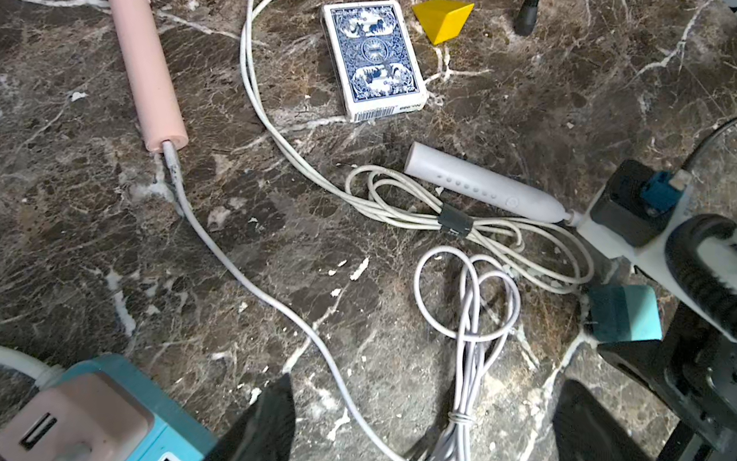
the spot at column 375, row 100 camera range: 29.2 cm
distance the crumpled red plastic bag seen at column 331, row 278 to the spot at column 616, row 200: Crumpled red plastic bag not visible
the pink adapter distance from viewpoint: 18.5 cm
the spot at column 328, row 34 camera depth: 30.2 cm
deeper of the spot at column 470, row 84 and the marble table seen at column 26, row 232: The spot at column 470, row 84
